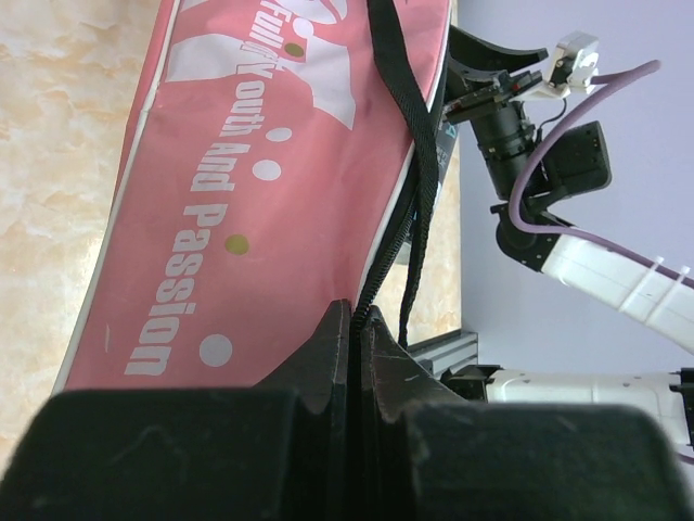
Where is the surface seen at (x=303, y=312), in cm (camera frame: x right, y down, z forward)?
(-1.9, 2.0, 16.5)

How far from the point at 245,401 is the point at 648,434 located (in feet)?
0.102

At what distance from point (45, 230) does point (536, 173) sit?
449mm

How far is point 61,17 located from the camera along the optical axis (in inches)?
11.30

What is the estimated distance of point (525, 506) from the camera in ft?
0.094

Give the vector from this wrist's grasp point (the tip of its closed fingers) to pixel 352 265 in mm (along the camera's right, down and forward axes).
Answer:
(-1, -18, 13)

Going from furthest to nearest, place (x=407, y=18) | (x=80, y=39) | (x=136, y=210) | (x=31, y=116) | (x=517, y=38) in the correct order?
(x=517, y=38) > (x=80, y=39) > (x=31, y=116) > (x=407, y=18) > (x=136, y=210)

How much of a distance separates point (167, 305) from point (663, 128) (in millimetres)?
802

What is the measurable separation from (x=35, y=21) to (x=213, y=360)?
10.94 inches

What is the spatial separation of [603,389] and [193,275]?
443 mm

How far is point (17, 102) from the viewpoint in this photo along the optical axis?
0.268m

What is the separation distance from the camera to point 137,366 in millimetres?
149

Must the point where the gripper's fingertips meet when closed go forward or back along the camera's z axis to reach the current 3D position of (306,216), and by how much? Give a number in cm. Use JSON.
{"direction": "forward", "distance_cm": 3.6}

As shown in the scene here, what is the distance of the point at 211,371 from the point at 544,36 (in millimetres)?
881

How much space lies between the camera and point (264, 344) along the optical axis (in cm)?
15.8

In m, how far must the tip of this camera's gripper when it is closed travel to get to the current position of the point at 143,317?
0.079

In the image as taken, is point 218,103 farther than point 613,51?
No

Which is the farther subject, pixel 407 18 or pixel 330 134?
pixel 407 18

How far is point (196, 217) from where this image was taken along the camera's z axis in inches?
6.97

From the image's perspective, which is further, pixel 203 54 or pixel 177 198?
pixel 203 54

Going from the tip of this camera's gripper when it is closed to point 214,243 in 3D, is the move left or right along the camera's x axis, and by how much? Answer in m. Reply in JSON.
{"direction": "left", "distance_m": 0.057}

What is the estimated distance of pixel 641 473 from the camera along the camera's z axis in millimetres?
30

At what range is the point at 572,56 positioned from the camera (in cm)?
37.5

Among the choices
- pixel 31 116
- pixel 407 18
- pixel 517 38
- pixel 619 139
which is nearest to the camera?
pixel 407 18

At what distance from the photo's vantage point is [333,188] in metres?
0.191

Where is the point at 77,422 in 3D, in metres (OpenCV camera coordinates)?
(-0.021, 0.013, 0.033)

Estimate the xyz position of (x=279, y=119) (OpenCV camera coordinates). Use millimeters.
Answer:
(-36, -69, 206)
